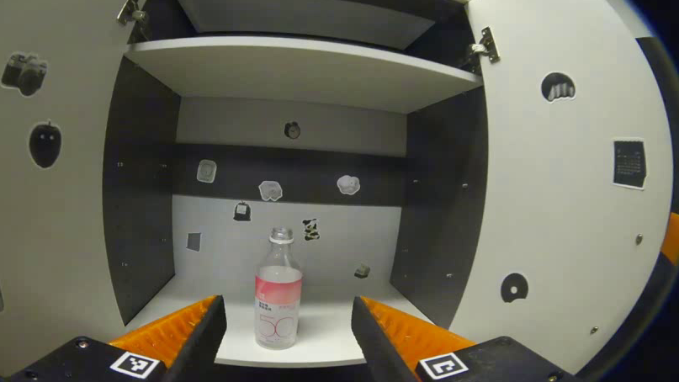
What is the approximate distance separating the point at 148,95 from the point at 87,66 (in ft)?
0.589

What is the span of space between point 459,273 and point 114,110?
1.728 ft

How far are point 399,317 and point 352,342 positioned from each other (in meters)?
0.293

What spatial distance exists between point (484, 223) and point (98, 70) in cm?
49.6

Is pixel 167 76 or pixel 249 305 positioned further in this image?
pixel 249 305

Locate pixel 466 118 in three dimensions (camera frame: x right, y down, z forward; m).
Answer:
(0.200, -0.123, 0.370)

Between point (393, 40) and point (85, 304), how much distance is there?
726 mm

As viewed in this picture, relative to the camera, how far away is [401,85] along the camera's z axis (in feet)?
1.246

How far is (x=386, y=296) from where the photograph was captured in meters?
0.523

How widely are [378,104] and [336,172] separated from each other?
0.582 feet

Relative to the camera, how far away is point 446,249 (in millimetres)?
406

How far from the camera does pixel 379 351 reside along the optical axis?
0.101 metres

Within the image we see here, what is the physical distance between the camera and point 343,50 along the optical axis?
27.8 centimetres

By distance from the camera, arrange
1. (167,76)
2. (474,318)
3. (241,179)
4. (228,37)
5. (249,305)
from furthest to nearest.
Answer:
(241,179) > (249,305) > (167,76) > (474,318) > (228,37)

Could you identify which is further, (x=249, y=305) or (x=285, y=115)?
(x=285, y=115)

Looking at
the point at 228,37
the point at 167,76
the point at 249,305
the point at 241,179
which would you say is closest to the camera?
the point at 228,37

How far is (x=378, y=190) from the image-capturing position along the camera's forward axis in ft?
1.884

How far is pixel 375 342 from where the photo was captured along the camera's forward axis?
0.109m

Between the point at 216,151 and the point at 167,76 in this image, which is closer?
the point at 167,76

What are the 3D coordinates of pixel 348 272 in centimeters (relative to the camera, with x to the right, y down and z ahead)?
(2.6, 20.7, 58.3)

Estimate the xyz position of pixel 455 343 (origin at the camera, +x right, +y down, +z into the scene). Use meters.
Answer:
(0.055, 0.075, 0.093)

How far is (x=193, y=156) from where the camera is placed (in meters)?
0.485

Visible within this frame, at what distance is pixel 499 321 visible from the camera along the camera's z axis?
0.238 m
